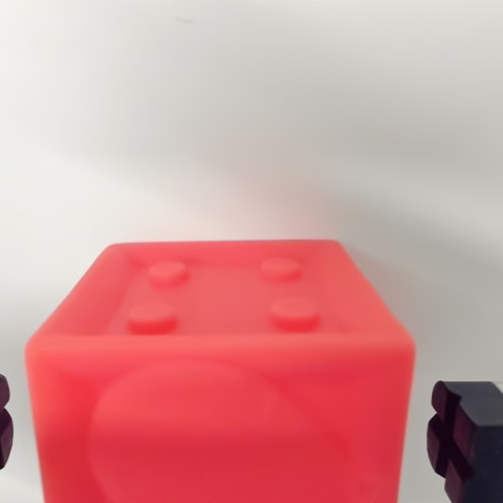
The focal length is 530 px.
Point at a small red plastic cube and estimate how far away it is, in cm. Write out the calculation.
Position in the image: (203, 372)
Edge pixels: (28, 372), (411, 372)
Span in pixels = 411 − 28 = 383 px
Physical span ≈ 5.3 cm
Distance = focal length × physical span ÷ span in pixels = 530 × 5.3 ÷ 383 = 7.3 cm
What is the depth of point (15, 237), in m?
0.12
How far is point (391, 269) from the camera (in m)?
0.12
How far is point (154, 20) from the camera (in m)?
0.11
